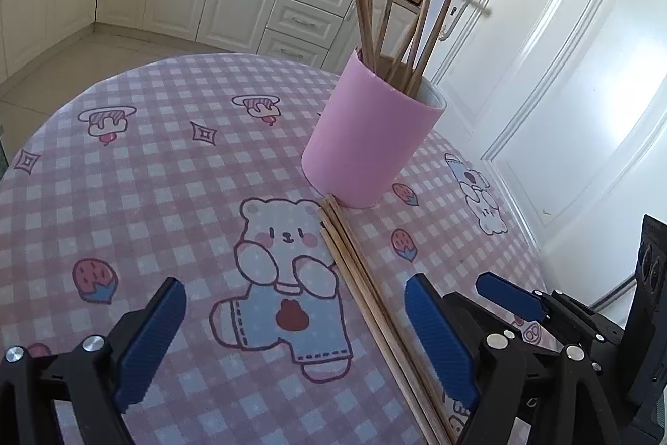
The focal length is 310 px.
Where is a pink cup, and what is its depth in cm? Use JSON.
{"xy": [370, 128], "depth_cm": 20.5}
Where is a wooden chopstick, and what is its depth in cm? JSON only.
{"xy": [428, 49], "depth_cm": 22.2}
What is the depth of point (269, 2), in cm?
153.1
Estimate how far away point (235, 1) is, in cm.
153.0
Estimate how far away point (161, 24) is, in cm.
163.3
